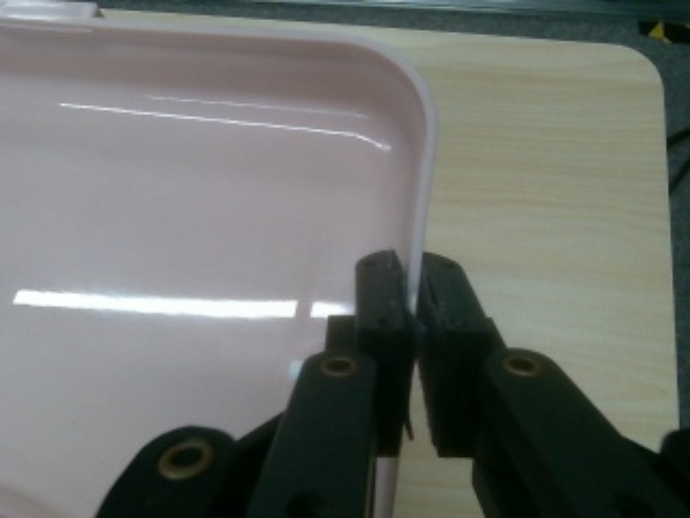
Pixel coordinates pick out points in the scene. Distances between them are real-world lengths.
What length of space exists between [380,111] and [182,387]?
0.125m

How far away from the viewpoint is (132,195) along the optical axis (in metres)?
0.189

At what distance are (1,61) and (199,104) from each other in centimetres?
8.3

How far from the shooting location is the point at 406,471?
0.205 meters

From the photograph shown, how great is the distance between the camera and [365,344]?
0.078 meters

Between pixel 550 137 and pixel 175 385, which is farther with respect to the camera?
pixel 550 137

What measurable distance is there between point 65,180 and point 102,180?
1.7cm

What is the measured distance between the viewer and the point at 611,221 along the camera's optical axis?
0.224 m

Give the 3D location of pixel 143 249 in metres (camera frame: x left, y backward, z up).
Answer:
(0.079, -0.186, 0.004)

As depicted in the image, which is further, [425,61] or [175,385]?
[425,61]

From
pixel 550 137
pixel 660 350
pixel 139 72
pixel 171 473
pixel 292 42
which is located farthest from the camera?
pixel 550 137

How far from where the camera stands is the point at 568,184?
0.230 m

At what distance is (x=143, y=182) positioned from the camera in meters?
0.189

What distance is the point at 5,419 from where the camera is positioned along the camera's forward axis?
7.19 inches

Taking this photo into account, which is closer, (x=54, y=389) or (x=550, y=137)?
(x=54, y=389)

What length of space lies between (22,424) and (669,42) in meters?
1.177

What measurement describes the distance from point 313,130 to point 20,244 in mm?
129

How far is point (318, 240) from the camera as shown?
0.175m

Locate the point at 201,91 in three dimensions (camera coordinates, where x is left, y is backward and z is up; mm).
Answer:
(56, -185, 65)

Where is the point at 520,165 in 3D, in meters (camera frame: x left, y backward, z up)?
(-0.090, -0.235, 0.048)

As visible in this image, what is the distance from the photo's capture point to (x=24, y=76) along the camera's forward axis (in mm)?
197

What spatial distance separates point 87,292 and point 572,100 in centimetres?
24.7

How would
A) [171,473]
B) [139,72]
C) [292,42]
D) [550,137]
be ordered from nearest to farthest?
[171,473] → [292,42] → [139,72] → [550,137]
